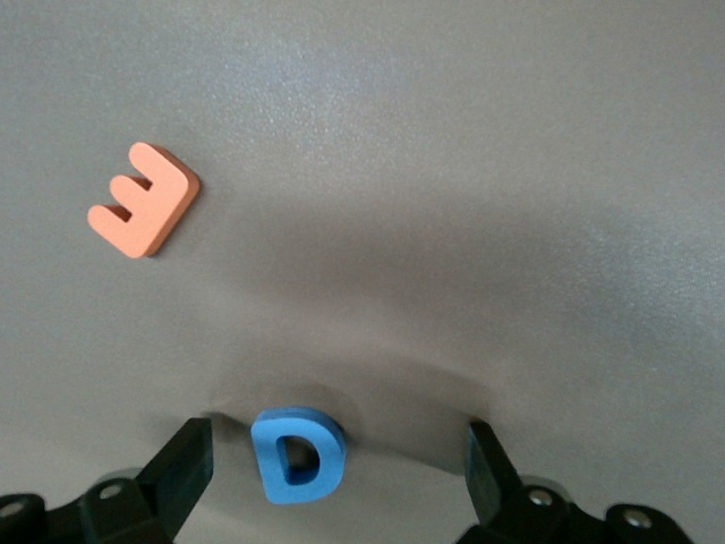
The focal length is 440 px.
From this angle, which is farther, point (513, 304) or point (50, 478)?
point (50, 478)

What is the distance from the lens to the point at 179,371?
0.480 ft

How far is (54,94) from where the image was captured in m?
0.130

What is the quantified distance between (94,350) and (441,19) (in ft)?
0.491

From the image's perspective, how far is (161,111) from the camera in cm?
12.9

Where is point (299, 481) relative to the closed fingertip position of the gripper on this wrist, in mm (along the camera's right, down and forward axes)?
(-12, 6, -18)

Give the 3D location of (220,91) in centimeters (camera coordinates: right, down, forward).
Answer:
(-4.2, -5.4, 12.7)

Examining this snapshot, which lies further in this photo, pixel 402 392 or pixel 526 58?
pixel 402 392

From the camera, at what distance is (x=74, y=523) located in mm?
102

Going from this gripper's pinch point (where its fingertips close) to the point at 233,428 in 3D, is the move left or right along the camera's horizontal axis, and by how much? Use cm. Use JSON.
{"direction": "left", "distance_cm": 3.5}

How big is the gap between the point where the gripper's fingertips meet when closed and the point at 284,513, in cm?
3.0

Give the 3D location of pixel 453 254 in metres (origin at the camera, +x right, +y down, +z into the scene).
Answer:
(0.026, -0.007, 0.132)

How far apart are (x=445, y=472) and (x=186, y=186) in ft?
0.403

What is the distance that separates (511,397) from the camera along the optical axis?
0.141 m

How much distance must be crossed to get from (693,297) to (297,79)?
0.438ft

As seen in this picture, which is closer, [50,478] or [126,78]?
[126,78]

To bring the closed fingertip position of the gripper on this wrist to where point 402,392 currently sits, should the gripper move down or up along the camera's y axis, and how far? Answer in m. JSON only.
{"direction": "up", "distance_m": 0.025}

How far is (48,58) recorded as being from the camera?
0.421 feet

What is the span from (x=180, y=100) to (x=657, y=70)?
0.134m

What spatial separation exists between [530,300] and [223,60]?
0.115 m

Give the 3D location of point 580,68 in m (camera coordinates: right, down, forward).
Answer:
(0.059, -0.057, 0.120)

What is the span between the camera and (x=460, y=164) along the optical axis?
0.127m

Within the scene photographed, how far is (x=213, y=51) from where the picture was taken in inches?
4.92

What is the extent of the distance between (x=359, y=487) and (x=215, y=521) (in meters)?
0.055

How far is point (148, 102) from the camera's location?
0.129m
